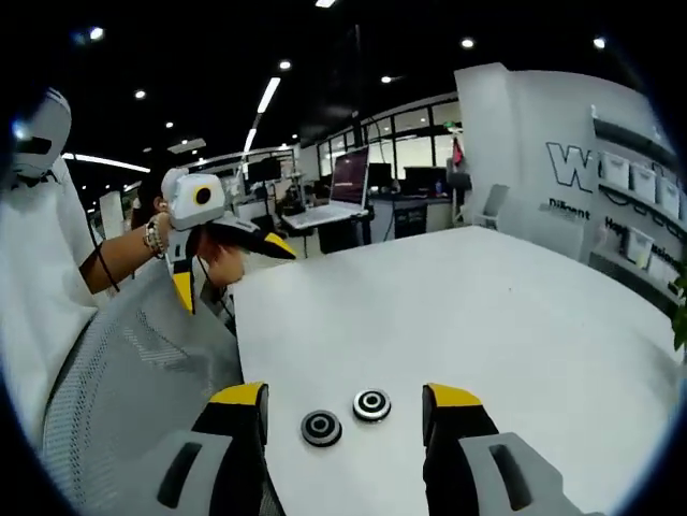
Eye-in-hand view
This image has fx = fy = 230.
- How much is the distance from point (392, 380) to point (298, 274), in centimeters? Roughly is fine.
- The distance is about 39 cm.
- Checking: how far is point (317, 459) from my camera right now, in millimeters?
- Point (317, 459) sits about 178 mm away.
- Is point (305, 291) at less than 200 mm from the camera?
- no
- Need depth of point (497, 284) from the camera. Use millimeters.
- I'd say 471 mm.
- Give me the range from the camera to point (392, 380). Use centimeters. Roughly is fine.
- The camera is 27 cm from point (392, 380).
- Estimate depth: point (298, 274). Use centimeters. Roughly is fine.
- That's 59 cm.
